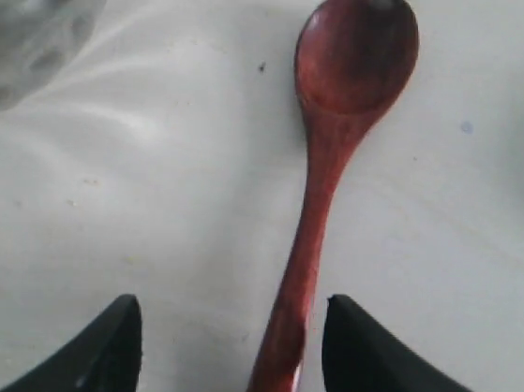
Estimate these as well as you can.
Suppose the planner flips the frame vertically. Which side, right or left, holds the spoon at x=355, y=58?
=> right
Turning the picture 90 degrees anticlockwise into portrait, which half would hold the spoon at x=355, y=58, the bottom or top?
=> top
